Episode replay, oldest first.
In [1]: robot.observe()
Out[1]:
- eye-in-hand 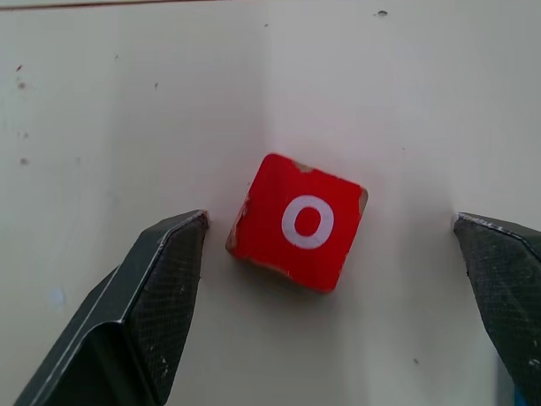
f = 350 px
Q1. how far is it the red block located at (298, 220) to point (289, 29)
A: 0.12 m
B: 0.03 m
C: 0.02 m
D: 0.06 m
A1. D

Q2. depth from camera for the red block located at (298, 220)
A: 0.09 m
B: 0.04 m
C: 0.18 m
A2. A

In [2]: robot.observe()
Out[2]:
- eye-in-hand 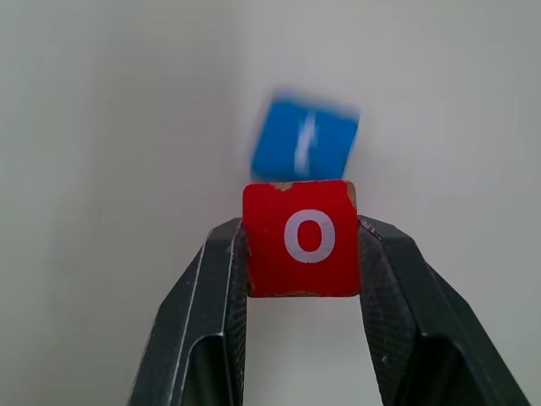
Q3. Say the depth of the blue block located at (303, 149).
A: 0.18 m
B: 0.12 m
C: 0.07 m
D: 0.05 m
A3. B

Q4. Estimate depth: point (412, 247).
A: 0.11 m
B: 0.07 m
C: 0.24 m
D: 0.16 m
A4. B

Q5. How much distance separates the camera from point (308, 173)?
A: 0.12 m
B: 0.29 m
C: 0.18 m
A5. A

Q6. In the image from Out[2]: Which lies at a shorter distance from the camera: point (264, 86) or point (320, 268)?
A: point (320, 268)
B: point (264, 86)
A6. A

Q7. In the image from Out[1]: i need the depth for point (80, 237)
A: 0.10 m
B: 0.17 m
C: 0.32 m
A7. A

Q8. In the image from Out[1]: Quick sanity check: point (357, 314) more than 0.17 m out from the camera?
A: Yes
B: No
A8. B

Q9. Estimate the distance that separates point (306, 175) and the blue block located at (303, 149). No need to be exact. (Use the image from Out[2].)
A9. 0.01 m

